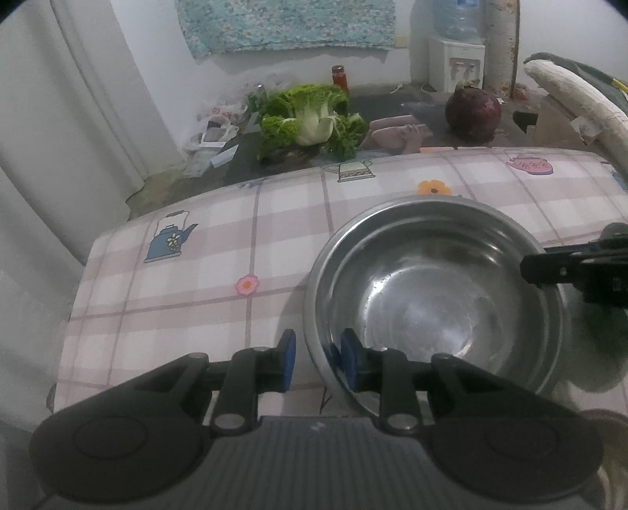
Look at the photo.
- the surface at (491, 280) depth from viewpoint: 18.3 cm.
- the surface at (494, 57) depth from viewpoint: 116.3 cm.
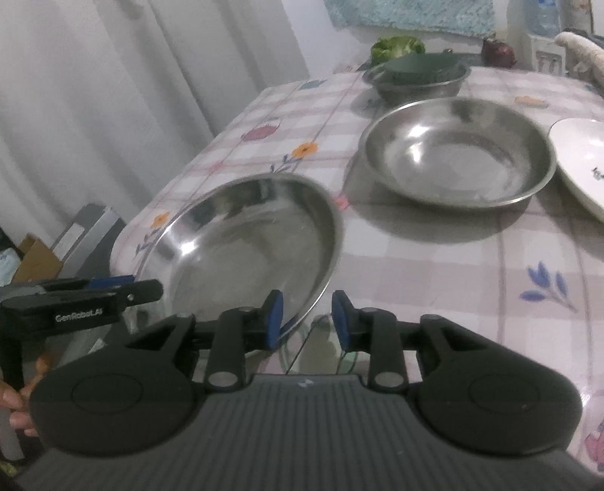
- the surface at (375, 258) depth from viewpoint: 21.1 cm.
- the surface at (524, 208) depth from viewpoint: 18.9 cm.
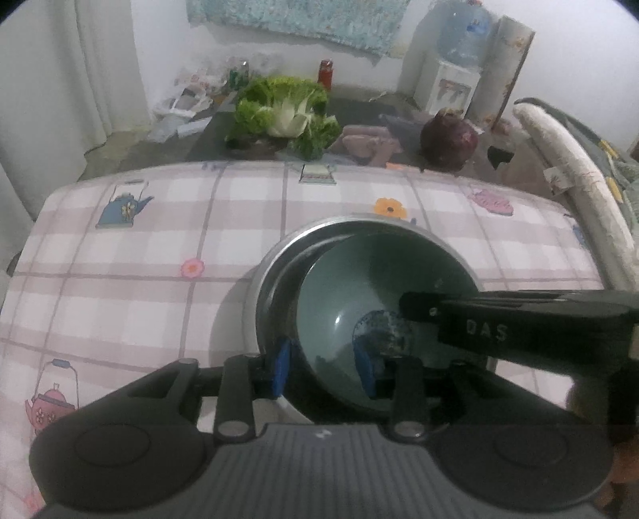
- the surface at (448, 130) depth from viewpoint: 40.5 cm.
- the surface at (220, 39) depth from viewpoint: 129.9 cm.
